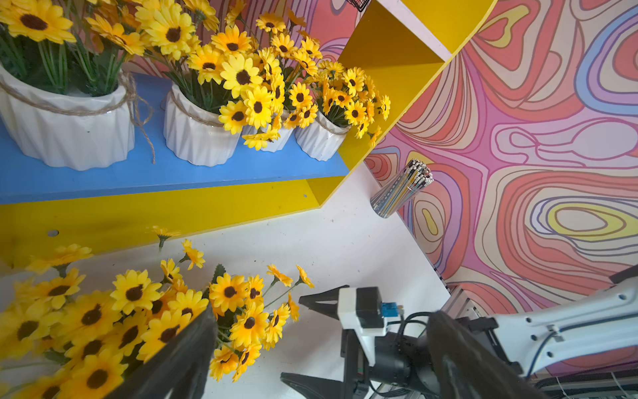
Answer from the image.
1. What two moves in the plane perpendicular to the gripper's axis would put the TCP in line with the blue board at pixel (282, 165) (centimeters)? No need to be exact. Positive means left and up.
7, -4
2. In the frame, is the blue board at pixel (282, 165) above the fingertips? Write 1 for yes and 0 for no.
1
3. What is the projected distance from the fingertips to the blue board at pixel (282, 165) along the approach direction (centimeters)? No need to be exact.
31
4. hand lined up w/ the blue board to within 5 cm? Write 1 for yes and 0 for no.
0
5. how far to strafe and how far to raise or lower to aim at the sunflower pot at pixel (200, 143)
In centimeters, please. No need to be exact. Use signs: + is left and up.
15, 2
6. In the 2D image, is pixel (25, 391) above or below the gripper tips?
below
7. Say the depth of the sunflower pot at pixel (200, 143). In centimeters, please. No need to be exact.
27
